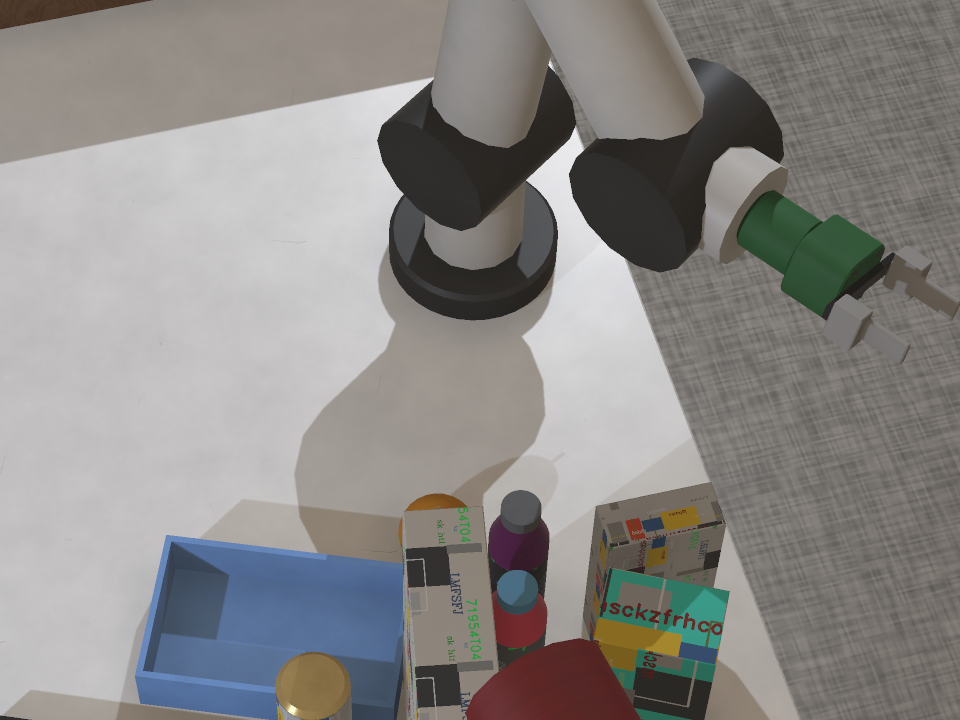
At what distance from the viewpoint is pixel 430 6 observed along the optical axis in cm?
235.8

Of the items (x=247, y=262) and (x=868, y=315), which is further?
(x=247, y=262)

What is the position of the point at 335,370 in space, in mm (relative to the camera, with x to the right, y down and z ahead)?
(-119, 9, 2138)

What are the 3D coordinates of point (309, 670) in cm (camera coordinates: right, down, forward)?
(-12.0, 21.9, 183.8)

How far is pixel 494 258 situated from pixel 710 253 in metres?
0.312

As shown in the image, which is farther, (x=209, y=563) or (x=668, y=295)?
(x=668, y=295)

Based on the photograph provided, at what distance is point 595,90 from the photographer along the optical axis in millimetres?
1837

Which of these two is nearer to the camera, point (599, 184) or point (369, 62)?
point (599, 184)

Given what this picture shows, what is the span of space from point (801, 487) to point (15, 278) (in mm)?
973

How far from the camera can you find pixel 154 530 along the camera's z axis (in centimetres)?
205.1

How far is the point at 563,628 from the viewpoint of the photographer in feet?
6.600

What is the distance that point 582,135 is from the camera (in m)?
3.046

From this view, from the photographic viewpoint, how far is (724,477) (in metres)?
2.792

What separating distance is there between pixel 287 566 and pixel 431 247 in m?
0.317

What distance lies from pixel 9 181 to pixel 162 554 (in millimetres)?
424

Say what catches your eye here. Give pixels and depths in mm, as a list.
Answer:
- box [661,642]: 1812 mm
- tray [265,621]: 2006 mm

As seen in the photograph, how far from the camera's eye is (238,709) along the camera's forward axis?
1955 mm

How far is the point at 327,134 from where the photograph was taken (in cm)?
227.4
